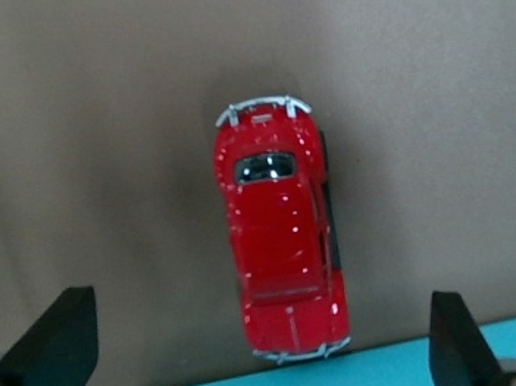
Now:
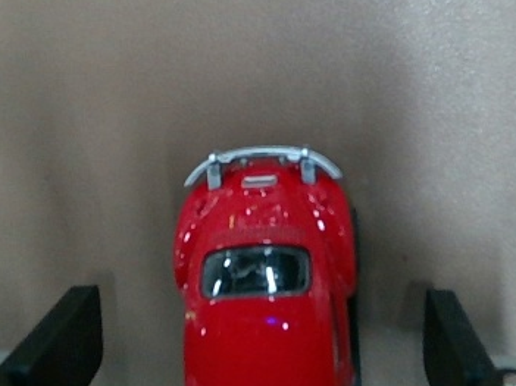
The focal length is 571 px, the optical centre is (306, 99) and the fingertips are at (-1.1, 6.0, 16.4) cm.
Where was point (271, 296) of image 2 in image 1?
[274, 179]
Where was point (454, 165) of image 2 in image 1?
[381, 98]
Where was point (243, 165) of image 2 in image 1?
[250, 110]
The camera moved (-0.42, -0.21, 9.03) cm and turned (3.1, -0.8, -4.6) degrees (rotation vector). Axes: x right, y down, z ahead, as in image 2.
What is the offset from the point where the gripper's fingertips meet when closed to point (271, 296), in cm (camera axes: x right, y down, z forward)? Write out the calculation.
Same point in image 1: (274, 179)
Lens distortion: small
With the camera's turn undone = (274, 179) rotated by (-3.1, 0.8, 4.6) degrees = (274, 208)
Parallax in y = 208 - 296 = -88 px
Pixels from centre = 208 - 99 = 109 px
Depth = (focal length * move down - pixels from centre * move ahead) / parallax = (571 * (-0.21) - 109 * 9.03) / (-88) = (-119.91 - 984.27) / (-88) = -1104.18 / (-88) = 12.5 cm
Right of the camera = (x - centre x) * depth / focal length = (271 - 306) * 12.5 / 571 = -0.8 cm
Down from the camera = (y - centre y) * depth / focal length = (296 - 99) * 12.5 / 571 = 4.3 cm
From the fingertips = (right, down, depth) - fingertips = (-0.8, 4.3, 12.5) - (-1.1, 6.0, 16.4) = (0.3, -1.7, -3.9) cm
Between the fingers? no
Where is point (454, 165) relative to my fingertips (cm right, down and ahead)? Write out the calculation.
Same point in image 1: (381, 98)
Lens distortion: small
With the camera's turn undone = (381, 98) rotated by (-3.1, 0.8, 4.6) degrees = (388, 135)
Parallax in x = 388 - 454 = -66 px
Pixels from centre = 388 - 306 = 82 px
Depth = (focal length * move right - pixels from centre * move ahead) / parallax = (571 * (-0.42) - 82 * 9.03) / (-66) = (-239.82 - 740.46) / (-66) = -980.28 / (-66) = 14.9 cm
Right of the camera = (x - centre x) * depth / focal length = (454 - 306) * 14.9 / 571 = 3.9 cm
Down from the camera = (y - centre y) * depth / focal length = (165 - 99) * 14.9 / 571 = 1.7 cm
From the fingertips = (right, down, depth) - fingertips = (3.9, 1.7, 14.9) - (-1.1, 6.0, 16.4) = (5.0, -4.3, -1.5) cm
Between the fingers? no
